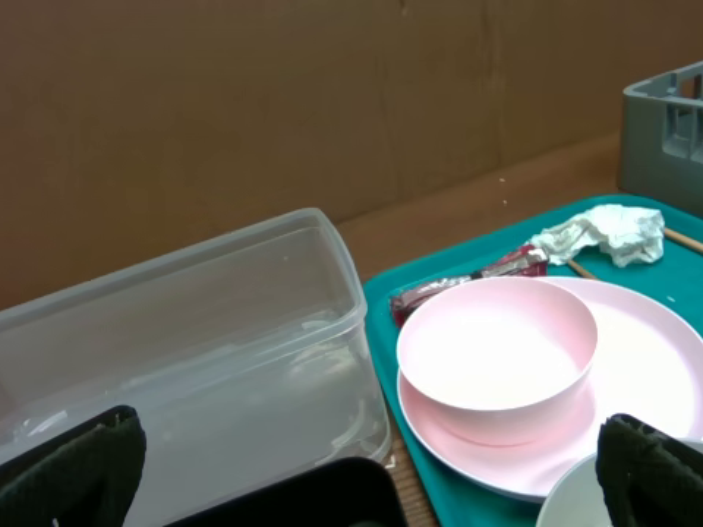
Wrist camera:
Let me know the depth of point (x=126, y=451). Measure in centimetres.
9.0 centimetres

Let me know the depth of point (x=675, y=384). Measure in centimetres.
26.3 centimetres

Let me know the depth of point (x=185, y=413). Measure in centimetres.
24.9 centimetres

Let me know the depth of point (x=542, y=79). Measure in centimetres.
60.1 centimetres

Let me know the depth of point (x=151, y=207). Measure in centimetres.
57.9 centimetres

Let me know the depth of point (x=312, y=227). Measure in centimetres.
39.5 centimetres

